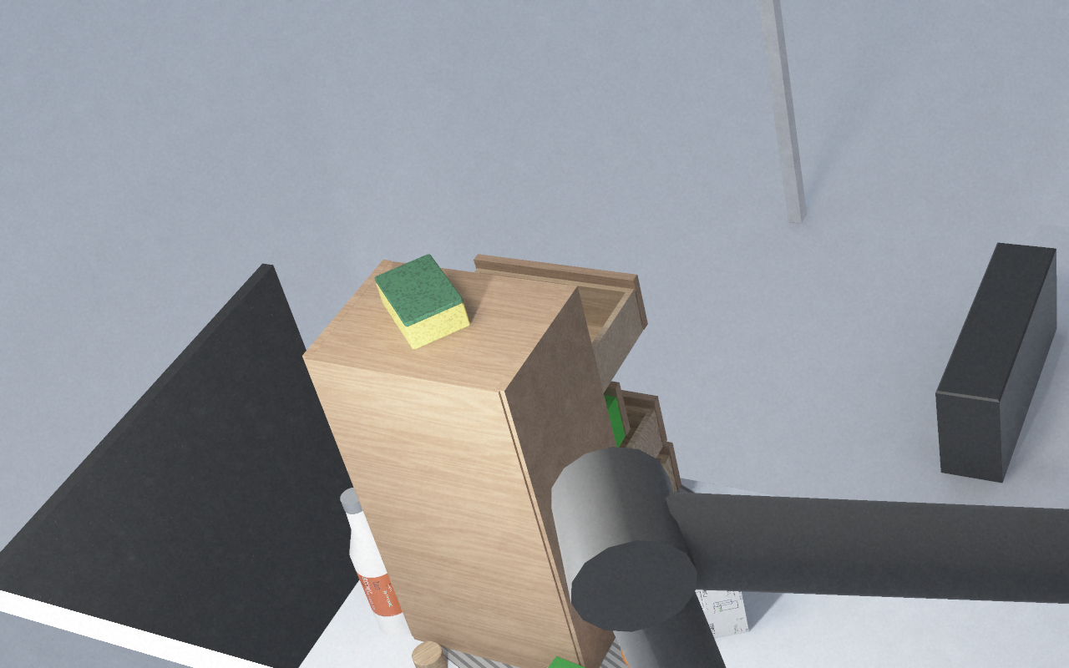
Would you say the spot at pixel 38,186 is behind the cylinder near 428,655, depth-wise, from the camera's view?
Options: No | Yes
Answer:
Yes
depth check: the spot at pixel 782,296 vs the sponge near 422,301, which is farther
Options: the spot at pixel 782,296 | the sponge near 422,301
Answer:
the spot at pixel 782,296
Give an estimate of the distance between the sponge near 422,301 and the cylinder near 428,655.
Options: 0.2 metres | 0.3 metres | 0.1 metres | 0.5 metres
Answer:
0.5 metres
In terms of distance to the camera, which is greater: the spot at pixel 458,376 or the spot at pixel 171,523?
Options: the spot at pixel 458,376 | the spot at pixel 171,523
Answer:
the spot at pixel 171,523
